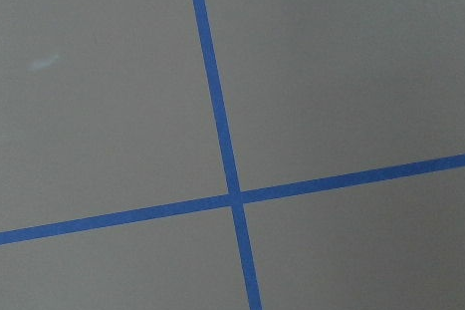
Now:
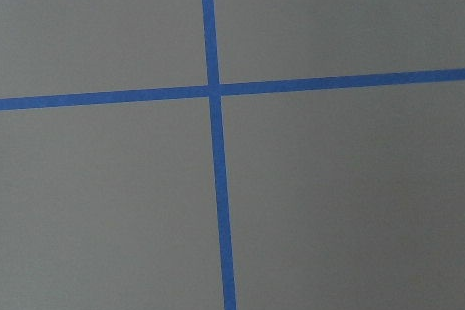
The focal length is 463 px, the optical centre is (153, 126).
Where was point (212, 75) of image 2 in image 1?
[232, 183]
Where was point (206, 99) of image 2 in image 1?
[229, 209]
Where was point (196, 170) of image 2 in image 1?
[227, 286]
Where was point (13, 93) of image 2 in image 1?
[29, 222]
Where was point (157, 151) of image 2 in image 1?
[184, 268]
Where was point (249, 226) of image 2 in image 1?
out of view
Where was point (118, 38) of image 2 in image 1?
[131, 154]
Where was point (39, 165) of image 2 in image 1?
[63, 296]
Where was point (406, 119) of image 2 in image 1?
[437, 209]
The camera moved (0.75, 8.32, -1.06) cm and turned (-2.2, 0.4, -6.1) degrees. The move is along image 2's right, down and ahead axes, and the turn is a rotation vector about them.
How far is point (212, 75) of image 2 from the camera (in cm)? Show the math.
In image 1: (232, 183)
Lens distortion: small
With the camera's turn undone = (232, 183) rotated by (2.2, -0.4, 6.1) degrees = (223, 173)
Disparity in y = 173 − 75 = 98 px
Pixels from centre = 173 − 126 = 47 px
Depth = (focal length × move down − pixels from centre × move ahead) ÷ disparity = (463 × 8.32 − 47 × (-1.06)) ÷ 98 = (3852.16 − (-49.82)) ÷ 98 = 3901.98 ÷ 98 = 39.8 cm
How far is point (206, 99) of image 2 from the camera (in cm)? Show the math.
In image 1: (229, 209)
Lens distortion: small
With the camera's turn undone = (229, 209) rotated by (2.2, -0.4, 6.1) degrees = (217, 198)
Disparity in y = 198 − 99 = 99 px
Pixels from centre = 198 − 126 = 72 px
Depth = (focal length × move down − pixels from centre × move ahead) ÷ disparity = (463 × 8.32 − 72 × (-1.06)) ÷ 99 = (3852.16 − (-76.32)) ÷ 99 = 3928.48 ÷ 99 = 39.7 cm
